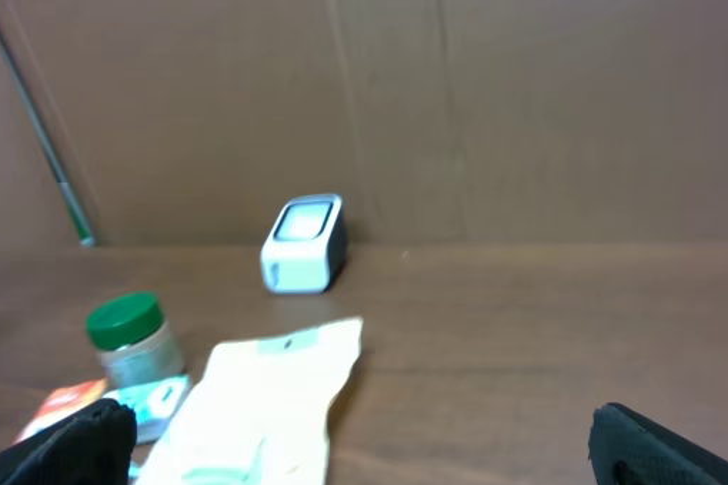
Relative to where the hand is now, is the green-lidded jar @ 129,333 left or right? left
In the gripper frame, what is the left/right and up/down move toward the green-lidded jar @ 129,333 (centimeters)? left: 21.9cm / down: 16.5cm
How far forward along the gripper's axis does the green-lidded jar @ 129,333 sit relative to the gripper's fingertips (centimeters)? approximately 27.4cm
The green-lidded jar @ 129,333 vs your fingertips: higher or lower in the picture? higher
